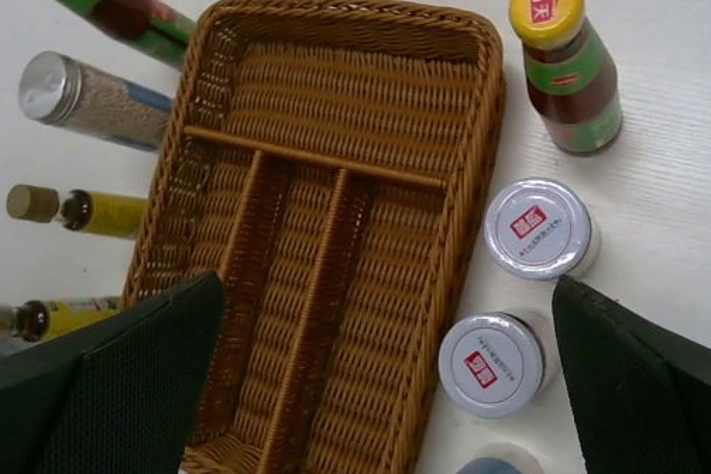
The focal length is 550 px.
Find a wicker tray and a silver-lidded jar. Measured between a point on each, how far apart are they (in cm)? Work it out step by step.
Wicker tray: pixel (333, 384), depth ≈ 45.8 cm
Silver-lidded jar: pixel (64, 92), depth ≈ 42.6 cm
Offset in the image plane ≈ 31.3 cm
Depth offset = 45.8 − 42.6 = 3.2 cm
Straight-line distance = √(offset in the image plane² + depth offset²) = √(31.3² + 3.2²) = 31.5 cm
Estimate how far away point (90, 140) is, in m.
0.623
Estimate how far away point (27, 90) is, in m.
0.440
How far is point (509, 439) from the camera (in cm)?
40.7
